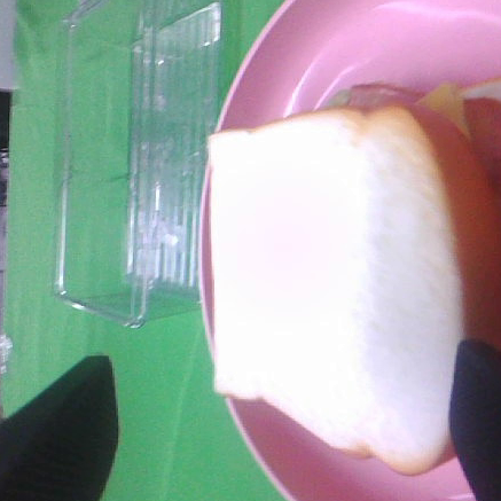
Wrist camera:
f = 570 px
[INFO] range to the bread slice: 16 cm.
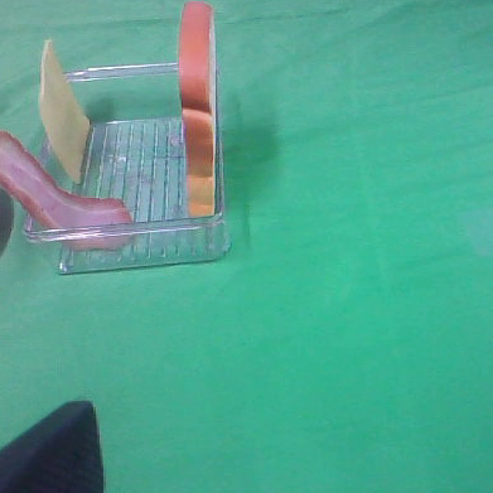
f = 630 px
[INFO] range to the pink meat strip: 42 cm.
